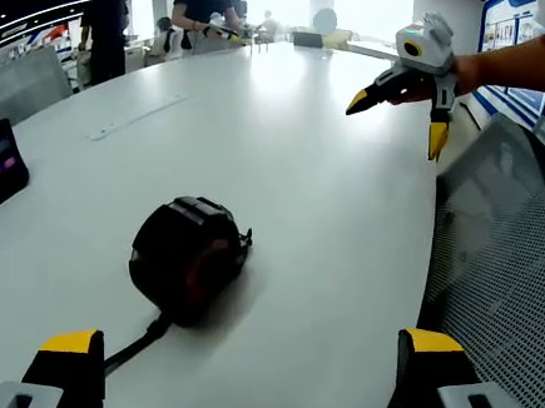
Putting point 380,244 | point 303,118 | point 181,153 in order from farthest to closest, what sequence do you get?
point 303,118
point 181,153
point 380,244

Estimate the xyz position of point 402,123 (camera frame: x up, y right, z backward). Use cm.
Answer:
(19.6, 31.7, -56.6)

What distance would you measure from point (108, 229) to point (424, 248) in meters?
0.372

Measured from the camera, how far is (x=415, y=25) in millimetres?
248

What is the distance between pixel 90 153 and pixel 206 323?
1.351ft

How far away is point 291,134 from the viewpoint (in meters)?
0.472

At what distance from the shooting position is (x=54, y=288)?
201 mm

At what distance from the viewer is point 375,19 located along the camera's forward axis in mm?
3925

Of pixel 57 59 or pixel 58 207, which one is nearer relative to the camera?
pixel 58 207

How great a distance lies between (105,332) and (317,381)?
0.182m

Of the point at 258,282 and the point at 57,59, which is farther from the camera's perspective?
the point at 57,59

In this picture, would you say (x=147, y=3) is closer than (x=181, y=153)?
No

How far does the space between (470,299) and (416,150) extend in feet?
1.115

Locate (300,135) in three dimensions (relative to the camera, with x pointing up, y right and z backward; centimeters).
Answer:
(12.4, 5.0, -47.0)

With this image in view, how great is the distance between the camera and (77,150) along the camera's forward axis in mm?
424

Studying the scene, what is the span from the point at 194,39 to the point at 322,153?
135.6cm

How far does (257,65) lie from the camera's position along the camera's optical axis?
1.006 m

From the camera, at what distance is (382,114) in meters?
0.603

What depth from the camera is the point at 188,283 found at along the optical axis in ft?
0.511

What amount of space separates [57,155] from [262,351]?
540mm

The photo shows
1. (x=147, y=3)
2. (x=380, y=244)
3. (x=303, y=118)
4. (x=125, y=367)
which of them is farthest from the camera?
(x=147, y=3)

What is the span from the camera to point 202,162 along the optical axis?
15.27 inches

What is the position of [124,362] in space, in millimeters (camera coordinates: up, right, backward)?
(-124, -114, -156)
